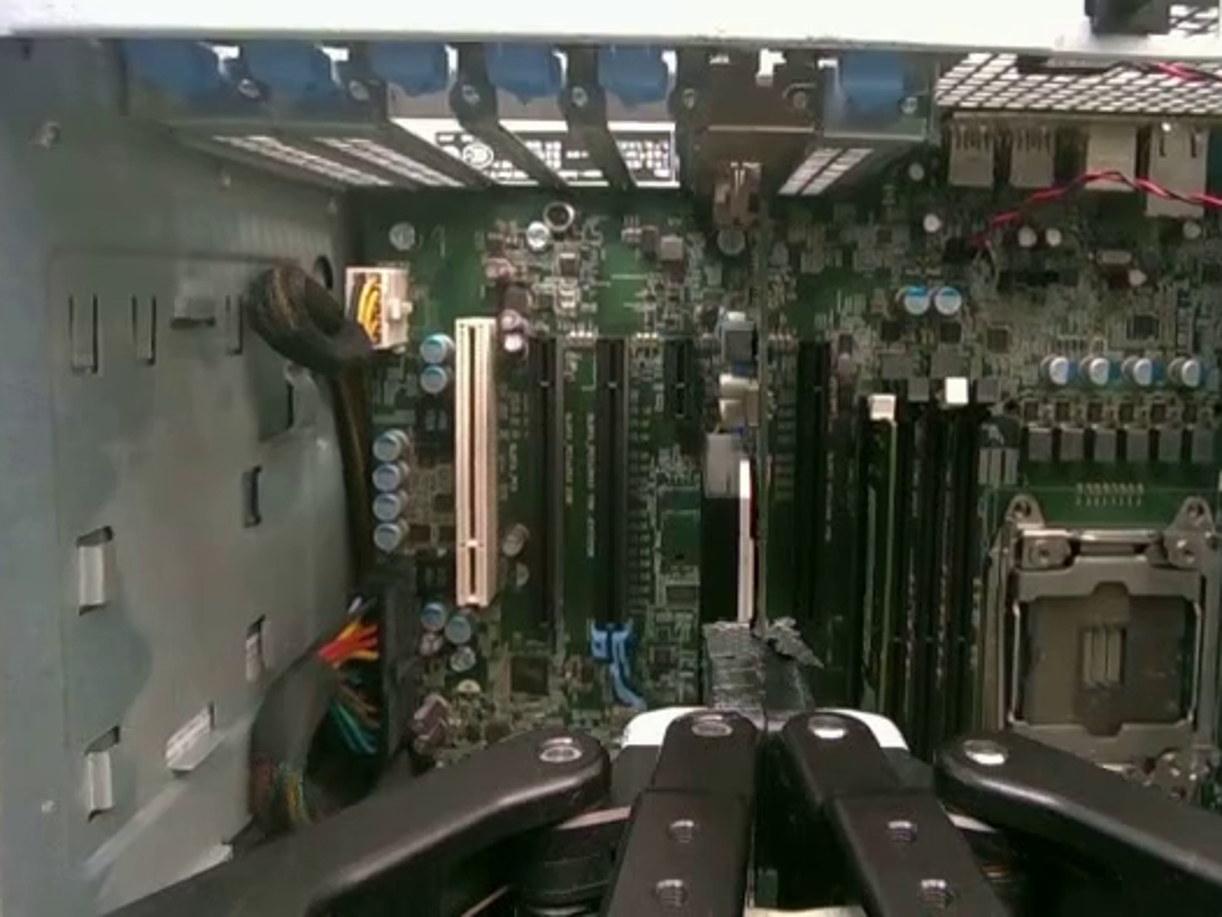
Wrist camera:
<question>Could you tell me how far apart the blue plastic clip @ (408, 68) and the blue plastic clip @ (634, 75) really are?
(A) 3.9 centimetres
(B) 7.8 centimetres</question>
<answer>A</answer>
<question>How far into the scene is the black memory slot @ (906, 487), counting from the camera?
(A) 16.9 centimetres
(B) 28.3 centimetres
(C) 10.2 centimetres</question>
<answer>B</answer>
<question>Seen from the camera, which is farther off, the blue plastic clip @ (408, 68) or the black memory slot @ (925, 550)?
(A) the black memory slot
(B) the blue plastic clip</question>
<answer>A</answer>
